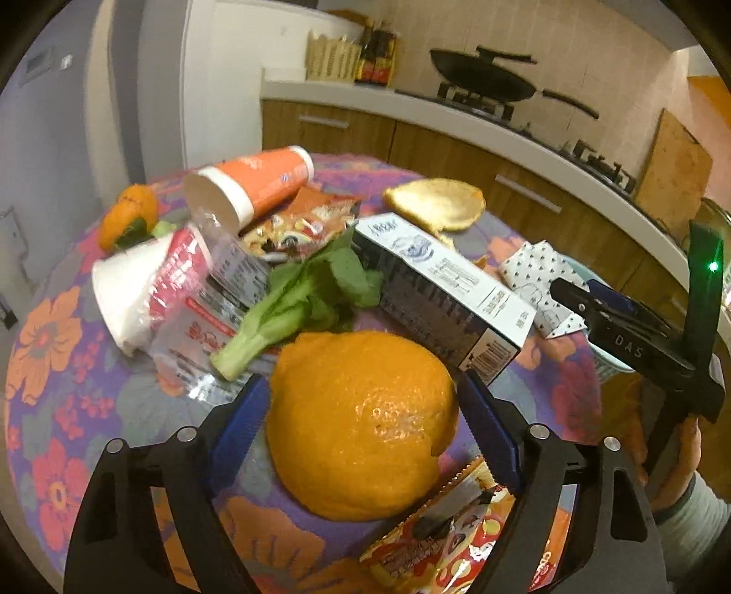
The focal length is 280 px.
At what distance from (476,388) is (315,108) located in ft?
2.23

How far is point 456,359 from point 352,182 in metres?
0.26

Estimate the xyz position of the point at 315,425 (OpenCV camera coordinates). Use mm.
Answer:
(-18, 44, 93)

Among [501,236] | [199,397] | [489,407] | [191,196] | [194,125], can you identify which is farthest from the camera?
[194,125]

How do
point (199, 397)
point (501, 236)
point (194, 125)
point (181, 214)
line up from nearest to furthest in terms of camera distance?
point (199, 397) → point (181, 214) → point (501, 236) → point (194, 125)

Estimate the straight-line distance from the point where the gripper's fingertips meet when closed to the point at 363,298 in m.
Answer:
0.04

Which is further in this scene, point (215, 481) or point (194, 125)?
point (194, 125)

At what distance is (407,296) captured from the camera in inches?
6.54

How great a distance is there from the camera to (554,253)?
0.701 ft

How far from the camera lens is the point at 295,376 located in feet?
0.36

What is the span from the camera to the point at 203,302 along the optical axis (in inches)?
5.43

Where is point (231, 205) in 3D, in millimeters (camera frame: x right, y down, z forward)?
(-100, -73, 185)

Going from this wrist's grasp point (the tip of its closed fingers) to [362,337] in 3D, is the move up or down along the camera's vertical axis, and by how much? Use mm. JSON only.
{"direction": "up", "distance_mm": 19}

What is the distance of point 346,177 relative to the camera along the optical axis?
0.34 metres

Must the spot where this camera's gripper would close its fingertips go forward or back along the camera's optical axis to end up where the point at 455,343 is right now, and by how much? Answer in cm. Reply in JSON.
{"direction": "forward", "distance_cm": 2.2}

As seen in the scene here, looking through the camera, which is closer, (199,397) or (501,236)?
(199,397)

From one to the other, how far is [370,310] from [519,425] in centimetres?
12.8

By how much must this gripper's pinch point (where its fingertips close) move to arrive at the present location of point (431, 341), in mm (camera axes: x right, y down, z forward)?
(40, -12, 34)

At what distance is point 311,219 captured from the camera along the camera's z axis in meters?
0.23

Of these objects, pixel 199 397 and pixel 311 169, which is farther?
pixel 311 169

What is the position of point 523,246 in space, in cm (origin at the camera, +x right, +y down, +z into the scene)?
(14.9, -5.3, 23.3)

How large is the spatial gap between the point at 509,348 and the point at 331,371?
91 mm

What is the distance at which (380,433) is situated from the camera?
90 millimetres

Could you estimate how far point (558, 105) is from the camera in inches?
24.76

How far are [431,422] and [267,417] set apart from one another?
0.07m

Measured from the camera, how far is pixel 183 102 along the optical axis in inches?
15.33

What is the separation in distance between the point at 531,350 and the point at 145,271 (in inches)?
10.33
